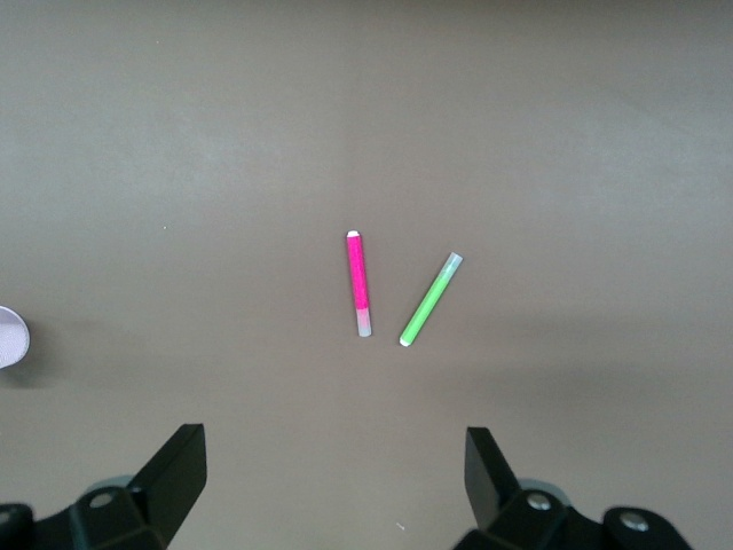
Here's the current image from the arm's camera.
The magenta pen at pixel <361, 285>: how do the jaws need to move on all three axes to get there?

Looks like 0.5 centimeters right, 0.4 centimeters up and 39.0 centimeters forward.

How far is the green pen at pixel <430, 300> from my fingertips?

Around 40.2 centimeters to the green pen at pixel <430, 300>.

